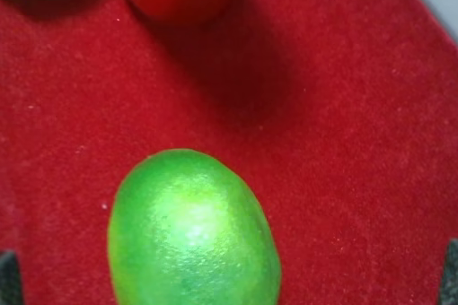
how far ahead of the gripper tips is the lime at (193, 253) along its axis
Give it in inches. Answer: Around 2.2 in to go.
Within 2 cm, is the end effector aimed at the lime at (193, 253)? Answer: no
